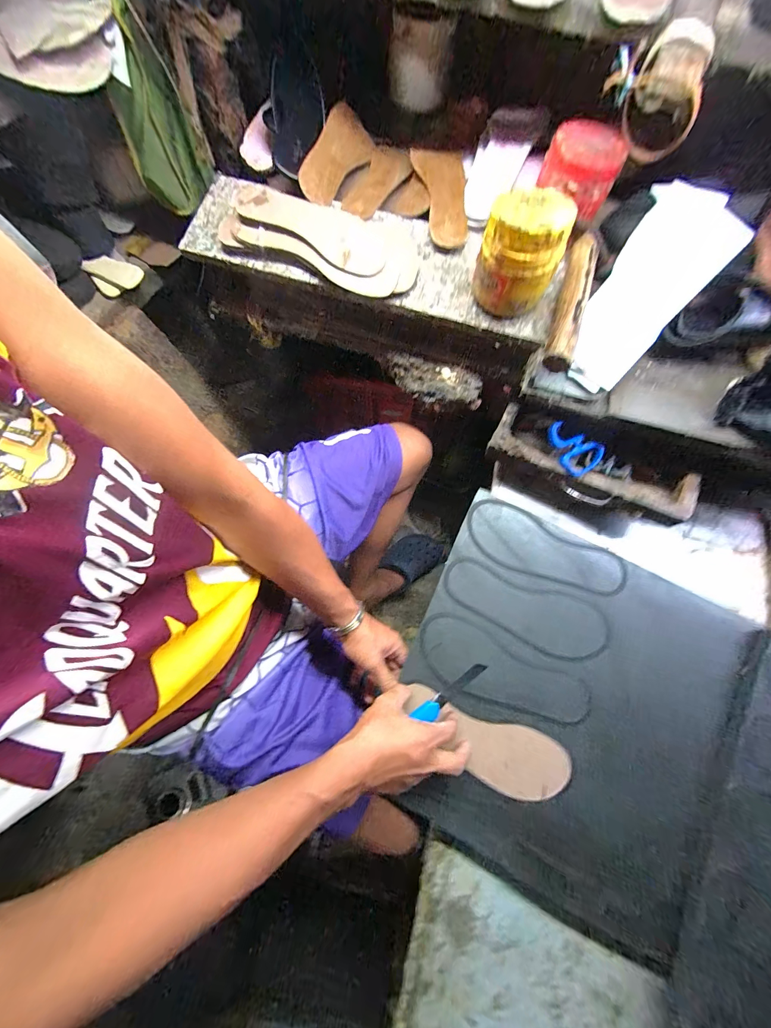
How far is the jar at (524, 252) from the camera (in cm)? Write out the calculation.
Endpoints: (543, 188), (499, 319)
Real size ~ 17.3 cm
Size in pixels = sqrt((543 - 499)**2 + (319 - 188)**2) = 138 px
Focal length ~ 340 px
Depth = focal length * real size / size in pixels = 340 * 17.3 / 138 = 42.6 cm
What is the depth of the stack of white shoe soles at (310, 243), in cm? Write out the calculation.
Endpoints: (225, 217), (419, 272)
Real size ~ 28.9 cm
Size in pixels = sqrt((419 - 225)**2 + (272 - 217)**2) = 202 px
Depth = focal length * real size / size in pixels = 340 * 28.9 / 202 = 48.6 cm
